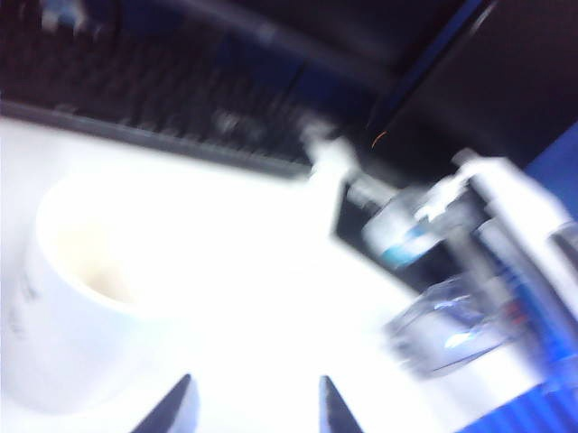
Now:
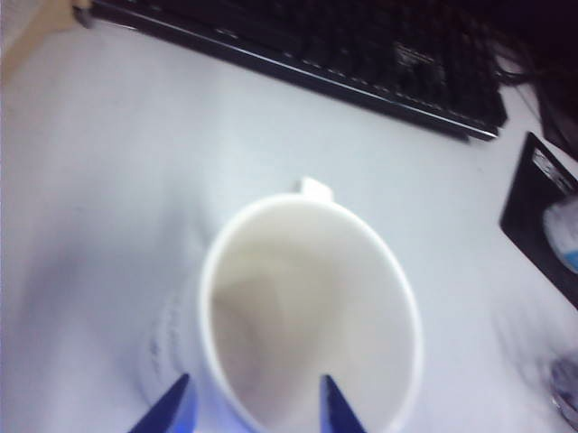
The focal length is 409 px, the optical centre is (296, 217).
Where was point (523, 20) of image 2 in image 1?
[324, 92]
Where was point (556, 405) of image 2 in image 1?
[402, 362]
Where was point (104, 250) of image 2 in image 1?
out of view
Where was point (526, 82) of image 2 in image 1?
[341, 135]
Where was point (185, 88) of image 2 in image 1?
[32, 153]
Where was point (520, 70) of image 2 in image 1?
[333, 129]
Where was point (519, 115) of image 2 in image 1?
[338, 160]
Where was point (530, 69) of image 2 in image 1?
[340, 128]
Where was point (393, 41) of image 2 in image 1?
[214, 110]
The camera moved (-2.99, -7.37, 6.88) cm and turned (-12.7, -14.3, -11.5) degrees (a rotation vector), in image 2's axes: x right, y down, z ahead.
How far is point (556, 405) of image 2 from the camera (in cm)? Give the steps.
In image 1: (402, 362)
Lens distortion: small
Without the rotation = (402, 362) rotated by (12.7, 14.3, 11.5) degrees = (486, 303)
Parallax in y = 303 − 405 = -102 px
Pixels from centre = 303 − 217 = 86 px
Depth = (focal length × move down − pixels from centre × move ahead) ÷ parallax = (409 × (-7.37) − 86 × 6.88) ÷ (-102) = (-3014.33 − 591.68) ÷ (-102) = -3606.01 ÷ (-102) = 35.4 cm
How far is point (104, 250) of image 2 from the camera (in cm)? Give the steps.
In image 1: out of view, so can't triangulate
Depth by eye ≈ 21.9 cm
